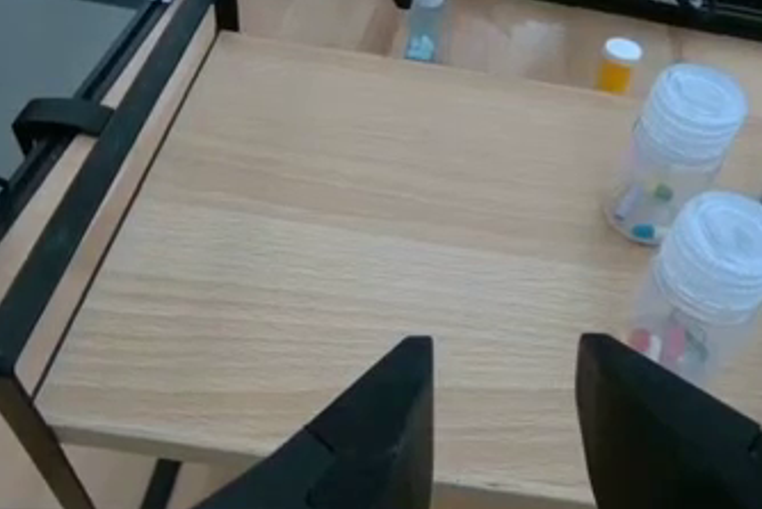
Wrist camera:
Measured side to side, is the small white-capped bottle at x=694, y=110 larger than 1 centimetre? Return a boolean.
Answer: True
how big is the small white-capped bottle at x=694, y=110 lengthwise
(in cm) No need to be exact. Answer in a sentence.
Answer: The longest side of the small white-capped bottle at x=694, y=110 is approximately 7 centimetres.
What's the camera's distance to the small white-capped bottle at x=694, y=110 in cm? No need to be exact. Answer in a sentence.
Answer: The camera is separated from the small white-capped bottle at x=694, y=110 by 24 centimetres.
